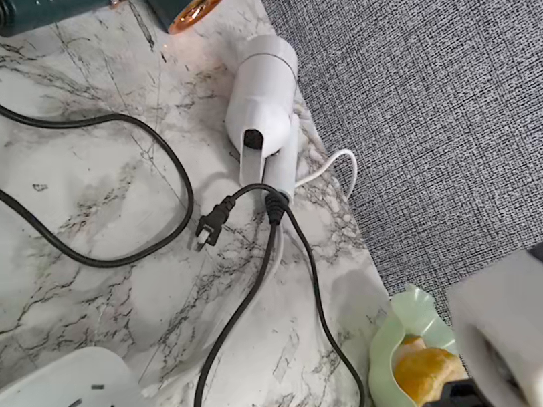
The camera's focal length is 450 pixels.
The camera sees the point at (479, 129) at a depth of 60.6 cm.
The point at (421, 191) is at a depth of 64.9 cm.
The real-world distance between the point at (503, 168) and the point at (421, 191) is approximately 10.6 cm.
